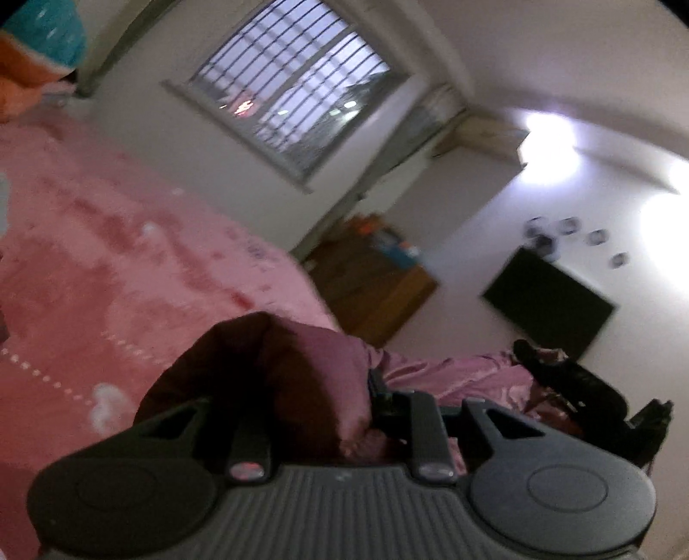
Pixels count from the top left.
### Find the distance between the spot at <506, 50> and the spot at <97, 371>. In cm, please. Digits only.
254.6

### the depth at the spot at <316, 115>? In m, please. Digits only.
2.314

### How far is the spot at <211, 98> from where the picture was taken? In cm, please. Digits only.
191.1

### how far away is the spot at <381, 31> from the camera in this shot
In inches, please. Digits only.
75.0

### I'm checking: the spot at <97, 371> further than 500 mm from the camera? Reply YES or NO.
NO

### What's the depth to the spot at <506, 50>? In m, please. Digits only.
1.455

